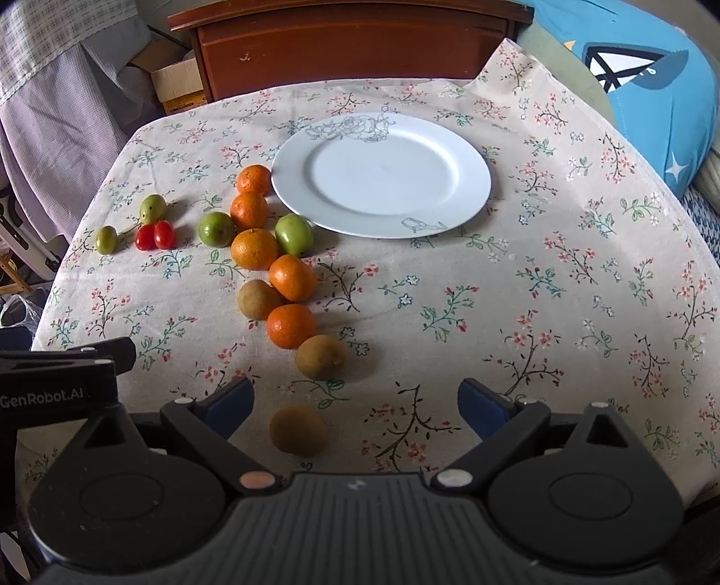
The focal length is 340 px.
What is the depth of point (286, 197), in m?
0.27
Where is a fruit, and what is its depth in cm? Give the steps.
Pixel: (291, 277)
Edges: (275, 261), (311, 295)
Apparent span = √((311 - 275)² + (295 - 261)²) = 50 px
Real span ≈ 3.3 cm
Depth = focal length · real span / apparent span = 340 · 3.3 / 50 = 22.4 cm
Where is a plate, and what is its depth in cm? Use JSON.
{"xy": [468, 180], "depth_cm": 28.3}
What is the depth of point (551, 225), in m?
0.27
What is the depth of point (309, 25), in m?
0.32
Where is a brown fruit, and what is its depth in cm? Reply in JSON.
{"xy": [298, 428], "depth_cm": 16.3}
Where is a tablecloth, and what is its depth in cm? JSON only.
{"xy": [563, 315], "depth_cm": 21.5}
